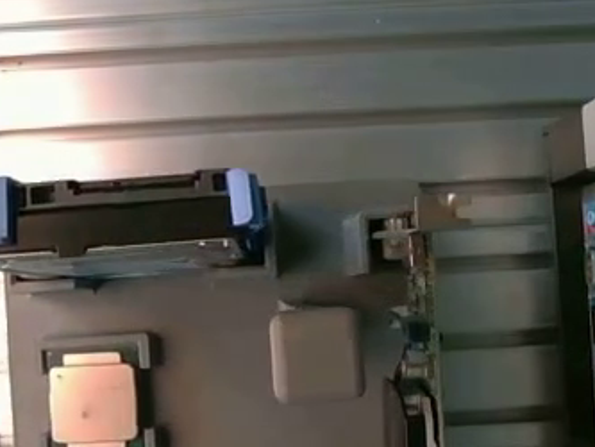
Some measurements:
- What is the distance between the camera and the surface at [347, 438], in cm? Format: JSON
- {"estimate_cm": 35.2}
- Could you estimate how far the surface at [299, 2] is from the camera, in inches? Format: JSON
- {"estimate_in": 15.2}
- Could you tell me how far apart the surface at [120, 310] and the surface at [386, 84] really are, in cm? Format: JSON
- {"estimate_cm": 18.4}
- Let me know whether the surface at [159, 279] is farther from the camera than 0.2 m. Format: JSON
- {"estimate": true}
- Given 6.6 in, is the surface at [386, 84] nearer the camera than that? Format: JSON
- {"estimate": false}
